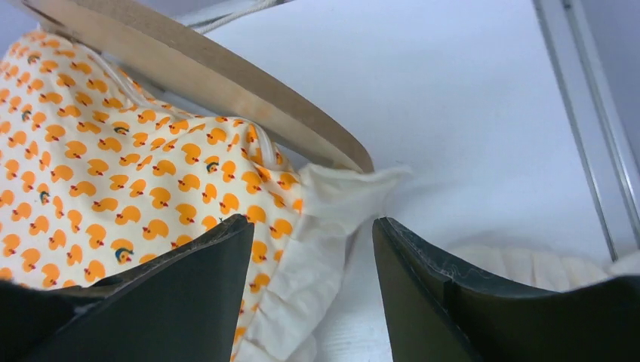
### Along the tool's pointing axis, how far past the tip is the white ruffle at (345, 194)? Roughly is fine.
roughly 5 cm

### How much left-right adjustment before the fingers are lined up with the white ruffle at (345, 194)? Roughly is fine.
2 cm right

